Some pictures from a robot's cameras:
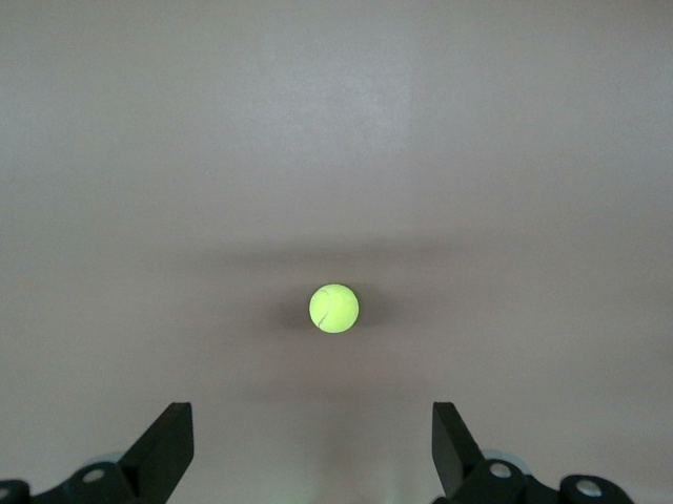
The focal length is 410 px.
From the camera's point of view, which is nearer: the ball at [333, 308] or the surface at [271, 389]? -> The ball at [333, 308] is in front.
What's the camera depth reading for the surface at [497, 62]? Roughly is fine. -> 52 cm.
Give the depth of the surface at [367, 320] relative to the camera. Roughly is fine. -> Maybe 59 cm.
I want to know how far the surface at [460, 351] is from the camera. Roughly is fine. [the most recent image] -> About 60 cm from the camera.
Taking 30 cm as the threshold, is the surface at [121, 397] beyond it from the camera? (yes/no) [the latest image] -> yes
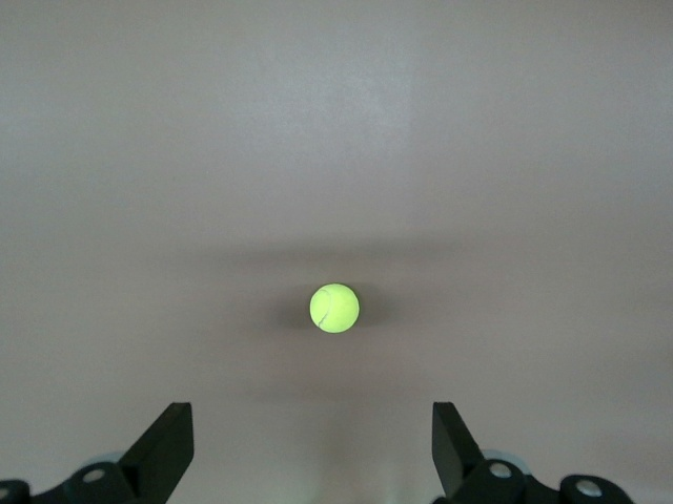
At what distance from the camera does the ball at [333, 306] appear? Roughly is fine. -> The depth is 51 cm.
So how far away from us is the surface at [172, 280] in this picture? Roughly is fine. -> Close to 58 cm.
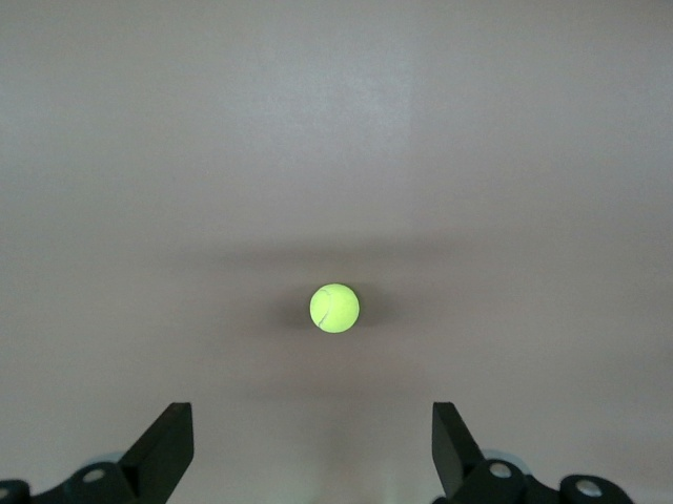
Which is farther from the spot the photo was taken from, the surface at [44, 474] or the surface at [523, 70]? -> The surface at [44, 474] is the more distant one.
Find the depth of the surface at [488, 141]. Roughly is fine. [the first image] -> It's roughly 54 cm from the lens.
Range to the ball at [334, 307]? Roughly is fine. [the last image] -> Around 51 cm.
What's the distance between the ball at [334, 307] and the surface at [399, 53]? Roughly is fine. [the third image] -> Somewhere around 33 cm.
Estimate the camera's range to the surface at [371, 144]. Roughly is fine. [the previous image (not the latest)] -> Looks like 54 cm.
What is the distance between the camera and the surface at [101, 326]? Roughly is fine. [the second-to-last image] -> Estimated at 59 cm.
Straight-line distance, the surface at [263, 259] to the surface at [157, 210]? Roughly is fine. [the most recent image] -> Straight line: 16 cm.
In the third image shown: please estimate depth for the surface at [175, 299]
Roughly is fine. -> 58 cm, roughly.
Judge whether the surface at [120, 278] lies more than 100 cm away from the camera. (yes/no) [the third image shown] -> no
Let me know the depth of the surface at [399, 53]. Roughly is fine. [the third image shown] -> I'd estimate 51 cm.
